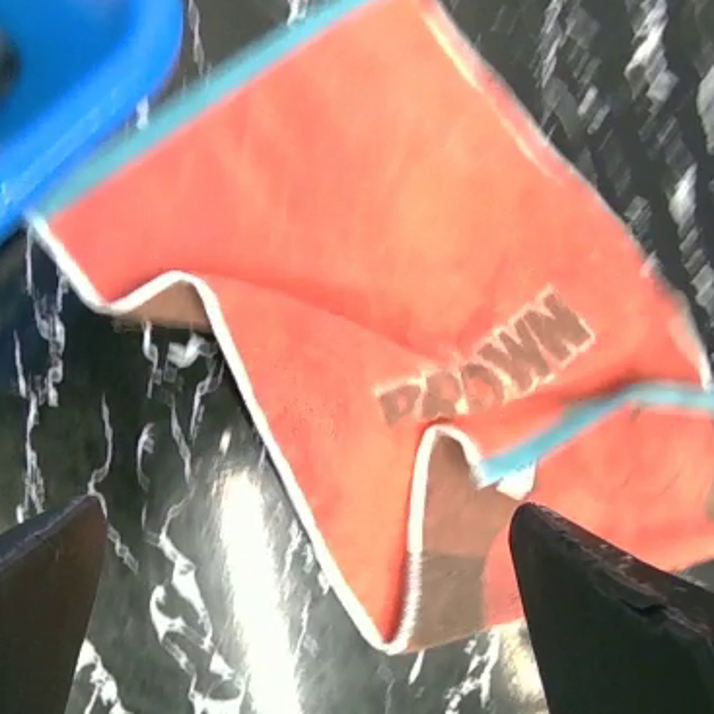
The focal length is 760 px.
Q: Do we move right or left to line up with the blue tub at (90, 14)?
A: Left
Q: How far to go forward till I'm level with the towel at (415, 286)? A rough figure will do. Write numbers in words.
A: Two hundred thirty-eight millimetres
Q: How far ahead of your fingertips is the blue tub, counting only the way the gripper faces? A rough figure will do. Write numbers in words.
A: Two hundred ten millimetres
